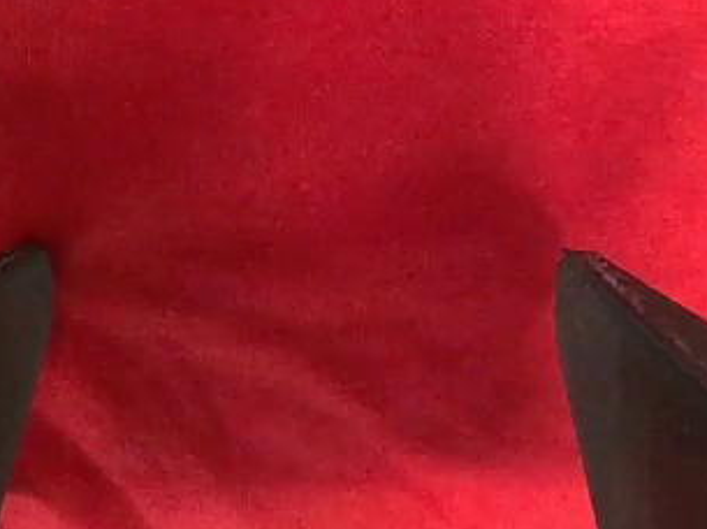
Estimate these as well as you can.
### What's the depth to pixel (360,89)? In centimeters, please. No need to be exact. Leave out the unit.
13

### What's the depth to pixel (460,29)? In centimeters, please. No need to be exact. Leave out the unit.
13

### What's the depth to pixel (487,73)? In centimeters, please. No need to be exact. Leave out the unit.
13

### What's the depth to pixel (404,221)? In centimeters, please. No need to be exact. Leave out the unit.
15

### What's the depth to pixel (578,404)? In centimeters, please. No need to be exact. Leave out the unit.
14

### What's the depth to pixel (251,70)? In centimeters, please. No need to be exact. Leave out the unit.
13

### What's the camera depth reading for pixel (140,349)? In centimeters, please. No need to be exact. Leave out the unit.
16

### Using depth, how far is pixel (360,89) from pixel (578,404)? In centimeters, please. No need to be exact. Leave out the unit.
6

